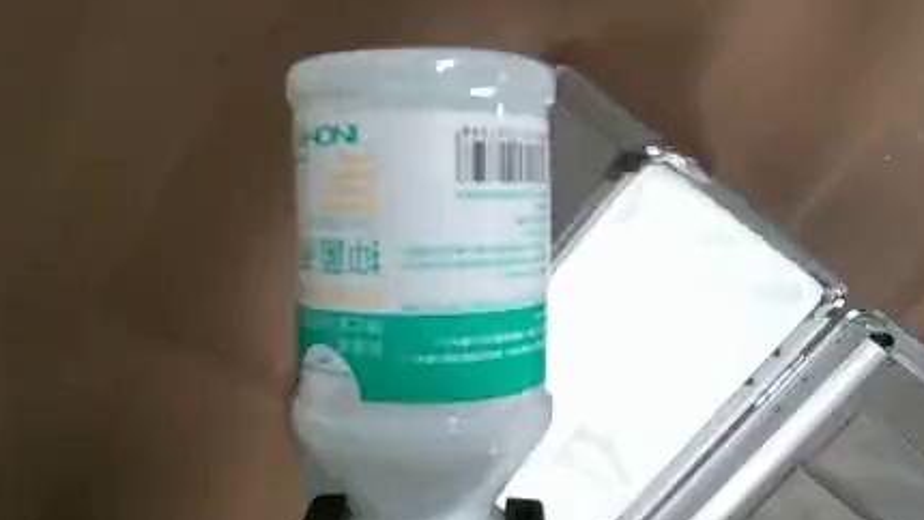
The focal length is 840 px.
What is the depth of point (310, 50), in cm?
38.4
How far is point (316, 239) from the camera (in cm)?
13.4
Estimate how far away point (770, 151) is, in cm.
50.3
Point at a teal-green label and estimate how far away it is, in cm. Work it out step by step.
Pixel: (467, 355)
Edge pixels: (301, 356), (544, 354)
Apparent span = √((544 - 301)² + (356 - 354)²) = 243 px
Real span ≈ 4.0 cm
Depth = focal length × real span / apparent span = 840 × 4.0 / 243 = 13.8 cm
